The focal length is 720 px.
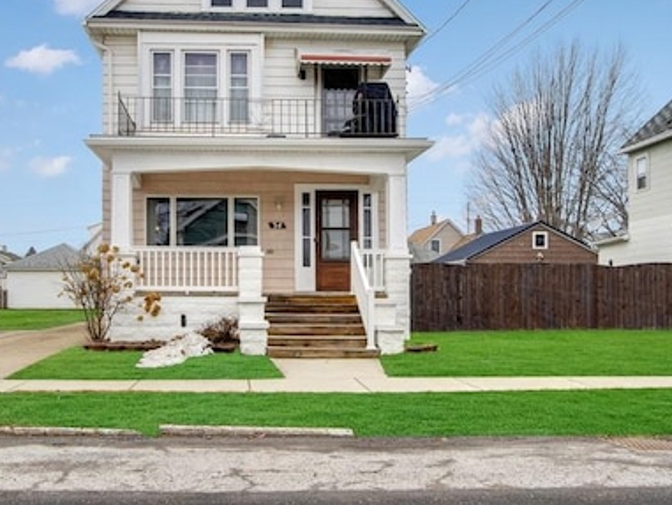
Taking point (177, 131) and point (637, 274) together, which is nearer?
point (177, 131)

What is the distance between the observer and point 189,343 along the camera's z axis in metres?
12.2

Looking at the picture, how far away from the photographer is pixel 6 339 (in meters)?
16.3

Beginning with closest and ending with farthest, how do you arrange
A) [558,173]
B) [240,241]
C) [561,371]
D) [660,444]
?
[660,444] → [561,371] → [240,241] → [558,173]

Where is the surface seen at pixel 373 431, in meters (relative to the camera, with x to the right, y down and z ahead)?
(0.35, 1.74, 7.08)

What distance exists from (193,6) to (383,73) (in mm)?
4742

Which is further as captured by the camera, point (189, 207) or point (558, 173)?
point (558, 173)

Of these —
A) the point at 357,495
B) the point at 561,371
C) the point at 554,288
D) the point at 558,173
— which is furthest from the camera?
the point at 558,173

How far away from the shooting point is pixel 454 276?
1904 cm

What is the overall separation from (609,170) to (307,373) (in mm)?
28945

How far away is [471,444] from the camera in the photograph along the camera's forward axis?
680cm

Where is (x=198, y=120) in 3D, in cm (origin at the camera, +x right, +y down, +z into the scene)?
(-313, -299, 1601)

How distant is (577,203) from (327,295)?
25.0 m

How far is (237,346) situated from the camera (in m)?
13.2

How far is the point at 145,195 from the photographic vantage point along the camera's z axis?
635 inches

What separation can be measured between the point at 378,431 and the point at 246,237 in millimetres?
10077

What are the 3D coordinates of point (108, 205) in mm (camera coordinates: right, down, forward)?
(-5282, -1084, 16171)

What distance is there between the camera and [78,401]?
26.0 feet

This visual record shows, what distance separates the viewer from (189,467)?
570 cm

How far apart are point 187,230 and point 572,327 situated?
34.7ft

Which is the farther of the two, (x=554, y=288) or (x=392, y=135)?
(x=554, y=288)

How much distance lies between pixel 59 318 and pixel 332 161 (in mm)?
18439

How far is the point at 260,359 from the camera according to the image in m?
11.8
